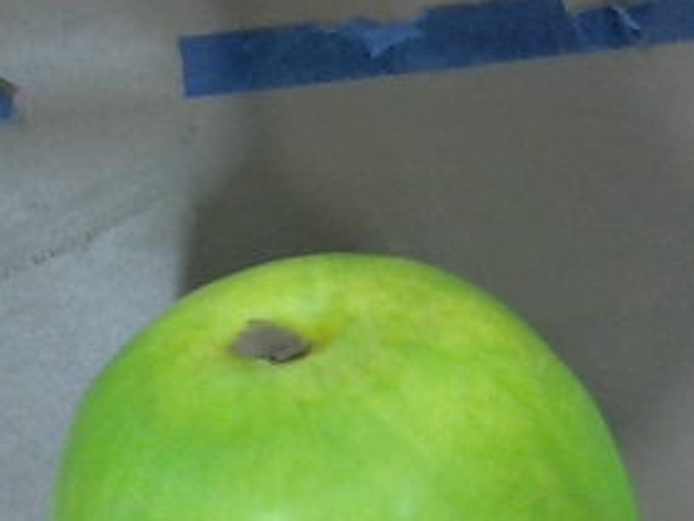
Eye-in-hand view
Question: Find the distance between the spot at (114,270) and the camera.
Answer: about 19.4 cm

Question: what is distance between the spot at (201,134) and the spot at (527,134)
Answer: about 5.1 cm

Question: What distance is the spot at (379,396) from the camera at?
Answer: about 14.4 cm

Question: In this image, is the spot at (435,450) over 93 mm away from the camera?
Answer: yes

